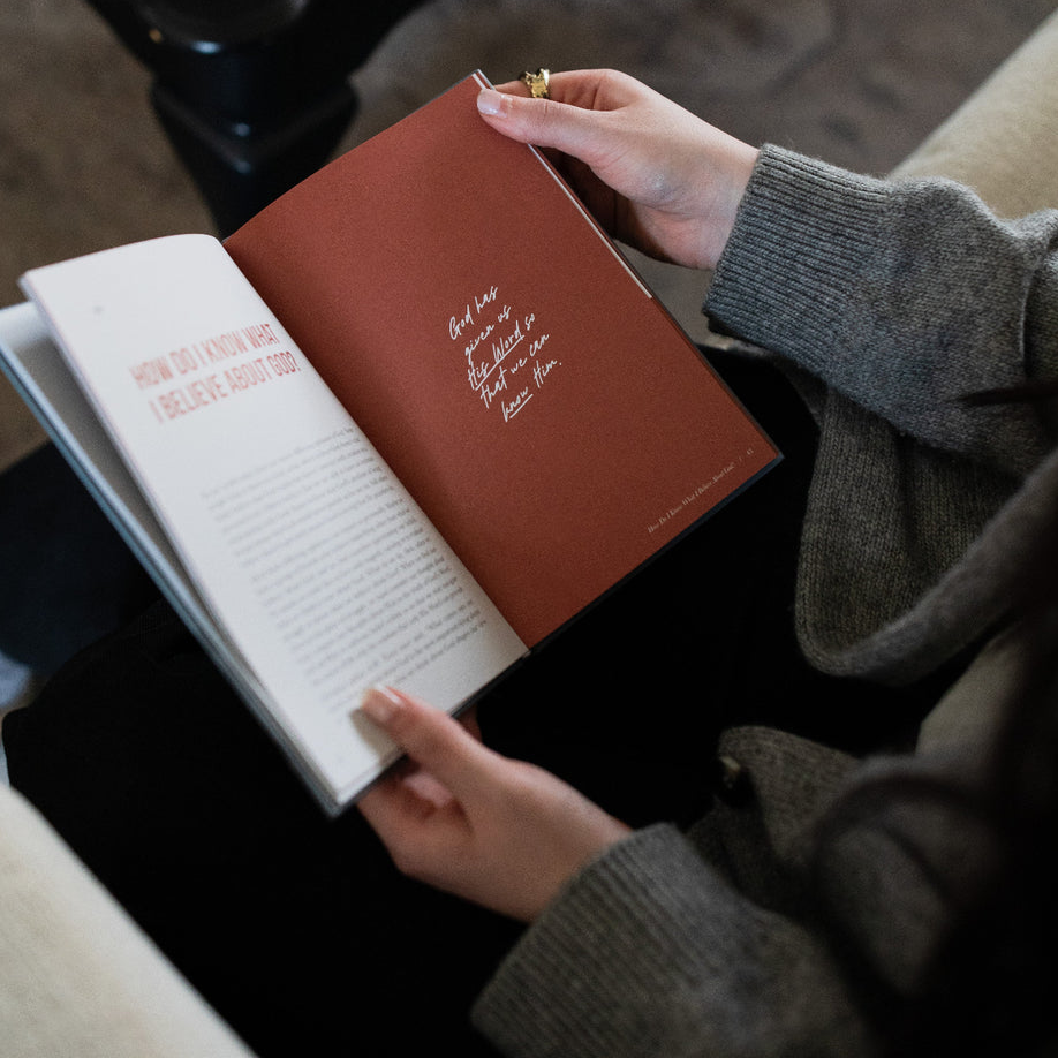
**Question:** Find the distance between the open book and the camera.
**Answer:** 19.9 inches

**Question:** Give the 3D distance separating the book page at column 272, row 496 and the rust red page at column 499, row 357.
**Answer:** 4.0 inches

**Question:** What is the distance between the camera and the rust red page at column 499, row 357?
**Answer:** 19.9 inches

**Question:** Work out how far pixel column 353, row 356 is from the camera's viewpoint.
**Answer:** 20.1 inches

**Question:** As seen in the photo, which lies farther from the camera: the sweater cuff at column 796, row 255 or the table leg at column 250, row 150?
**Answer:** the table leg

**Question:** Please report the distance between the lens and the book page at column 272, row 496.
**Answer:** 18.3 inches

